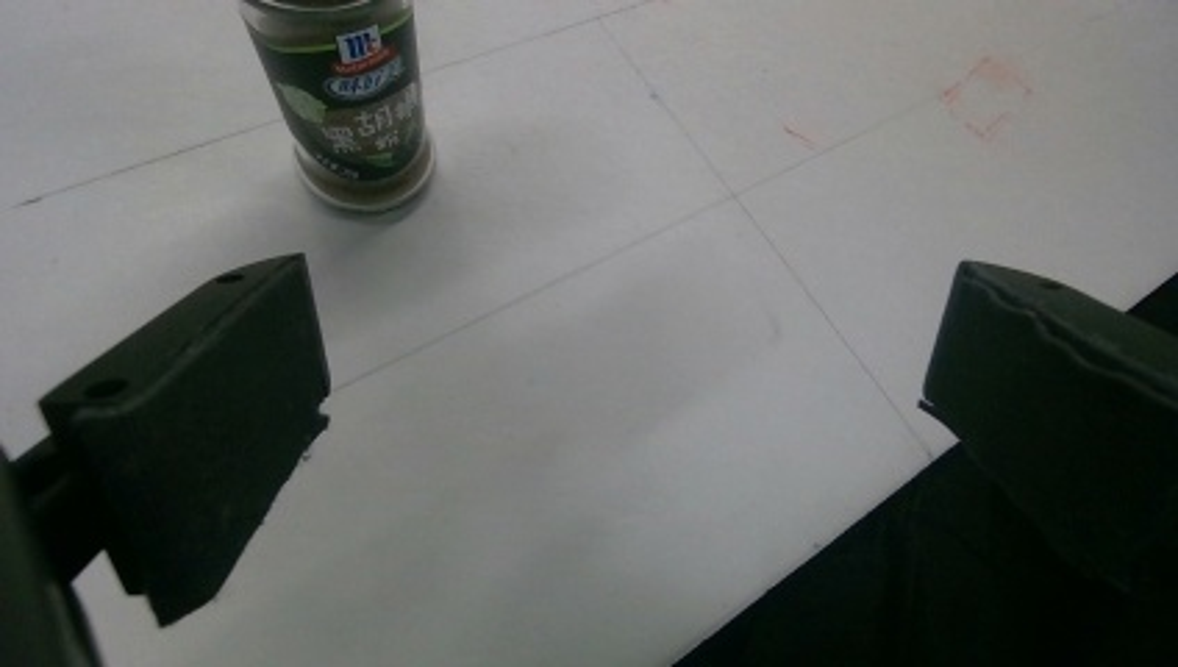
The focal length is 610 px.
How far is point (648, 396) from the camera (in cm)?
17.9
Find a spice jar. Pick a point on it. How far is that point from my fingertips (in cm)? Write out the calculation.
Where the fingertips would meet: at (615, 307), depth ≈ 10.8 cm
Spice jar: at (345, 112), depth ≈ 14.6 cm
Forward = object depth − fingertip depth = 14.6 − 10.8 = 3.8 cm
Right of the fingertips ≈ -6.4 cm
Down from the fingertips ≈ -4.9 cm
Straight-line distance = √(forward² + right² + down²) = √(3.8² + (-6.4)² + (-4.9)²) = 8.9 cm
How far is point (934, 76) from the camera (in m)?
0.25
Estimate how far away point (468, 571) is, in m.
0.15
